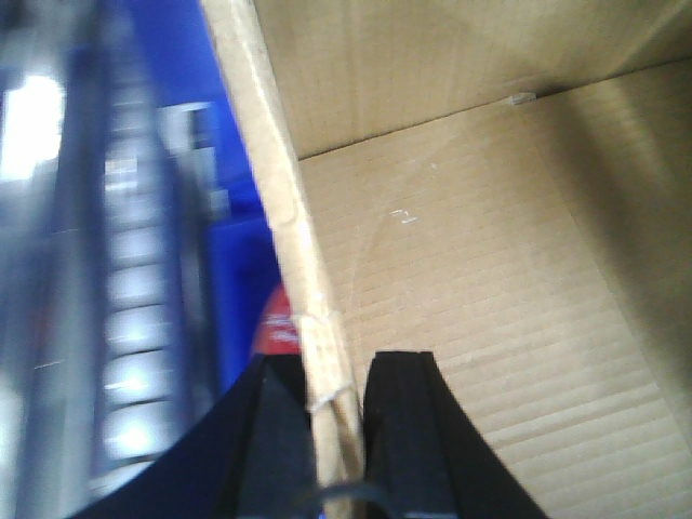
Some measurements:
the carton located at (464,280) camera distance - 29.3 centimeters
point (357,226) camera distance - 30.8 centimeters
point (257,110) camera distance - 10.2 centimeters
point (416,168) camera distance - 32.6 centimeters
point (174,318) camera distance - 38.7 centimeters
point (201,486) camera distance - 6.8 centimeters
